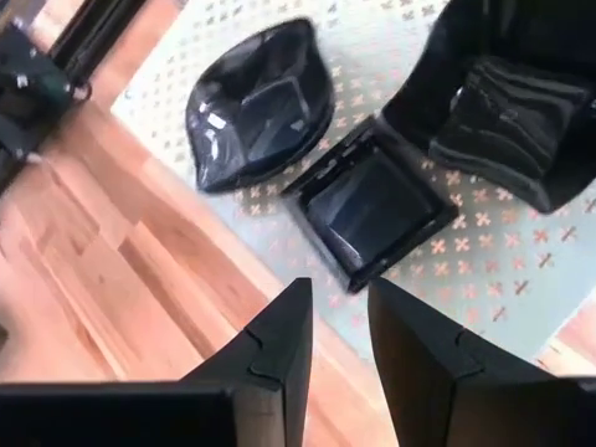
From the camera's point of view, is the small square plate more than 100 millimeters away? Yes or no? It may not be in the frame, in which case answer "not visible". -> Yes.
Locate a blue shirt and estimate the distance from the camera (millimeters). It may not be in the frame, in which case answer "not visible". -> not visible
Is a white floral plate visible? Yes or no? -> No.
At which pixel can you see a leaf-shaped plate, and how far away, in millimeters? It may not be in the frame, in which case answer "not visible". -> (x=260, y=104), 225 millimeters
